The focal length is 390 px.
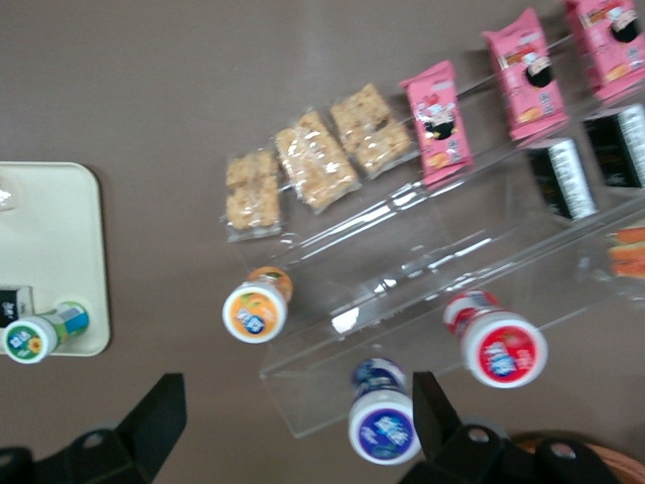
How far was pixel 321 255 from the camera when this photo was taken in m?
0.514

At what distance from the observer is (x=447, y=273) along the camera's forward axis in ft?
1.674

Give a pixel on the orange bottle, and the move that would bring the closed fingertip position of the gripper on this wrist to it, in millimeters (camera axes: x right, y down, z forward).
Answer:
(255, 306), offset (-55, 4, 195)

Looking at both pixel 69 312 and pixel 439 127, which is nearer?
pixel 439 127

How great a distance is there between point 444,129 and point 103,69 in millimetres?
430

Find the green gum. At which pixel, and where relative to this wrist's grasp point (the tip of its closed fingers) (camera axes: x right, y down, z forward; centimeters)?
(37, 332), offset (-33.5, 5.4, 30.3)

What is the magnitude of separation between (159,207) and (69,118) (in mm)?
162

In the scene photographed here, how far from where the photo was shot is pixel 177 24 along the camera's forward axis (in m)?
0.478

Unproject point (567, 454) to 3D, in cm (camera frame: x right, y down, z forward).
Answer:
(5.4, 4.8, 8.7)

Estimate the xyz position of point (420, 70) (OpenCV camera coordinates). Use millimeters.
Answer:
(115, -211, 473)

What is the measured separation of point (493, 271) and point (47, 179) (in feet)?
1.962

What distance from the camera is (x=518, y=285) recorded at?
0.509 meters

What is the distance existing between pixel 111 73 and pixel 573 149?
53.3 cm

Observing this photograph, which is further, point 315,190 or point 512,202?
point 512,202

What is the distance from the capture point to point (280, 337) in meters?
0.534

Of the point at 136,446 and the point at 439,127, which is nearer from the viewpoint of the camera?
the point at 136,446

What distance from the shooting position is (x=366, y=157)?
0.443 m

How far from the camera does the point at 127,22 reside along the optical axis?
0.480 metres

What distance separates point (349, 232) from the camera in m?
0.507
